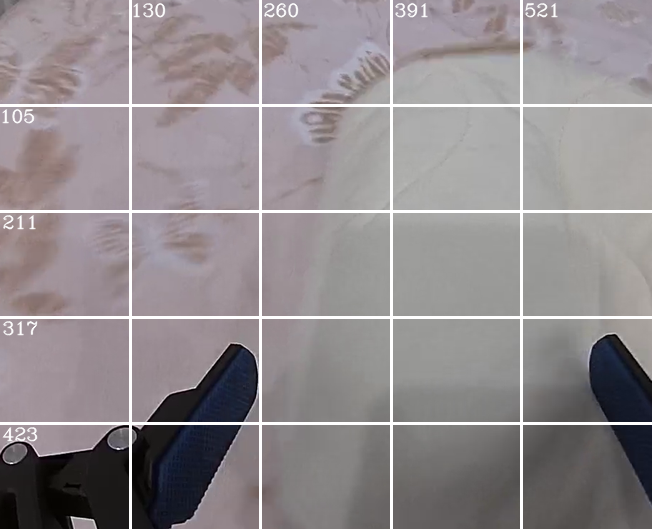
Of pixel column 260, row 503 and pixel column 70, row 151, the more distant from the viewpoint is pixel column 70, row 151.
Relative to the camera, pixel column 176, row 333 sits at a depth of 7.0 in.
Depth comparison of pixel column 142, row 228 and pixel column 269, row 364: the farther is pixel column 142, row 228.
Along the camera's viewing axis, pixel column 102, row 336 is 6.9 in out.
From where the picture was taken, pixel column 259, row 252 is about 7.8 in away.
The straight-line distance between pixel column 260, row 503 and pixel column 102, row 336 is 3.7 in.
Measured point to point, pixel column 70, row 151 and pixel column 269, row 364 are 6.7 in apart.
